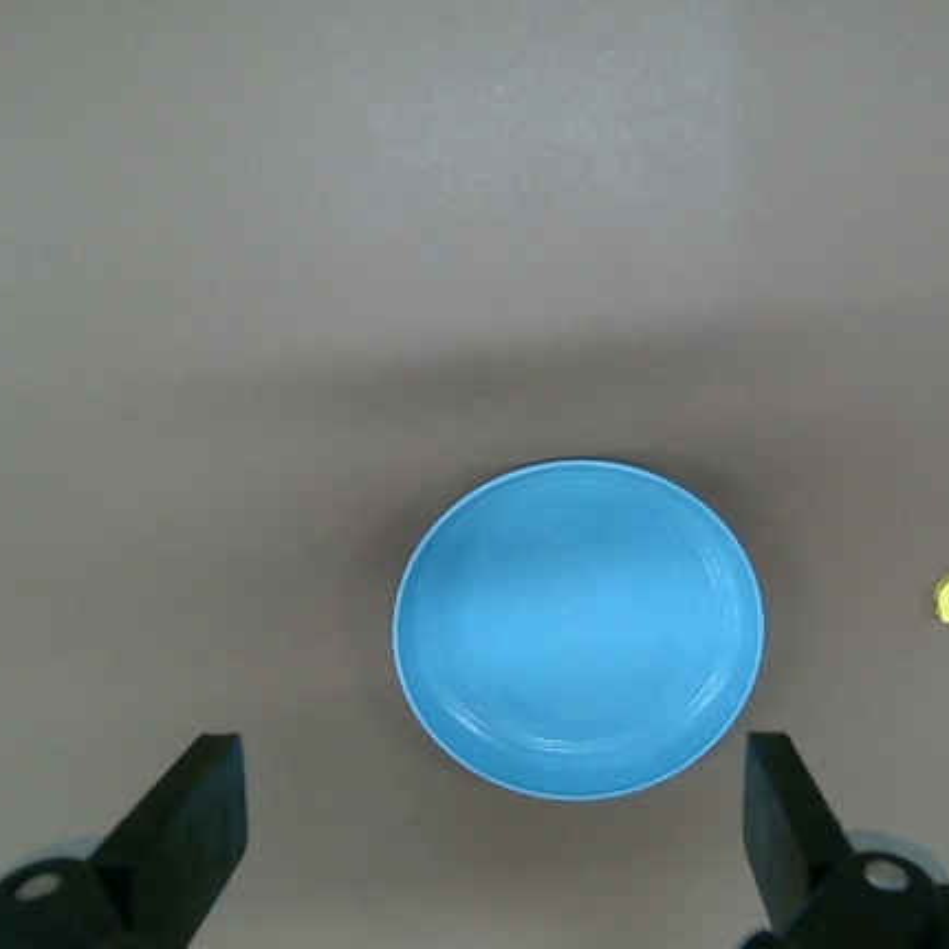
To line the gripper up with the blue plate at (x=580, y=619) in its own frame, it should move 1 in right and 3 in down.
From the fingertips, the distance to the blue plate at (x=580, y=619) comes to 12 in.
